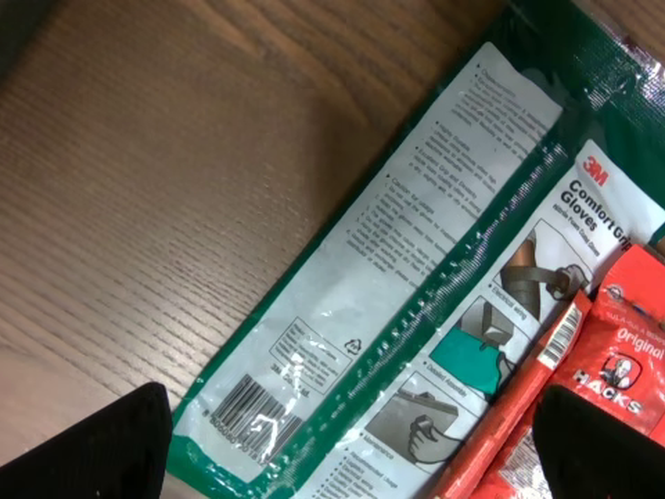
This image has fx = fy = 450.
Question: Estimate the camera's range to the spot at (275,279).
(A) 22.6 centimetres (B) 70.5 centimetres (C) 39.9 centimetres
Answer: (A)

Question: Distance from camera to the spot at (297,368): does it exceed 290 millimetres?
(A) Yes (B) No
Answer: (B)

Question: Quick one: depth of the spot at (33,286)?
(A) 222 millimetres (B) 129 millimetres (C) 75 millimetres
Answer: (A)

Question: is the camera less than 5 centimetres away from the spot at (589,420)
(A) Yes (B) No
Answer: (B)

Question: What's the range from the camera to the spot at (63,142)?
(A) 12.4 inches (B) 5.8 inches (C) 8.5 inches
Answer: (C)

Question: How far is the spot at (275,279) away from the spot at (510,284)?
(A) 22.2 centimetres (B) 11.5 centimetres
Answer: (B)

